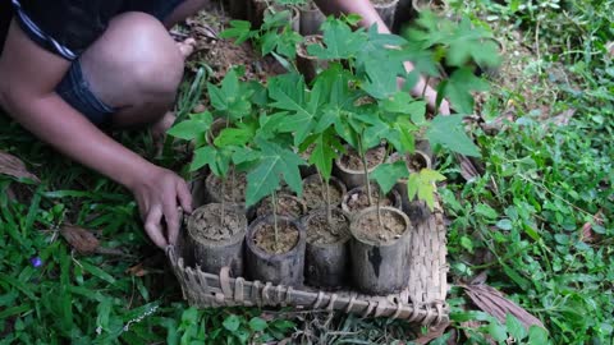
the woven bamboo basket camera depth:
1.45 m
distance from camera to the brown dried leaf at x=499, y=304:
1.57 m
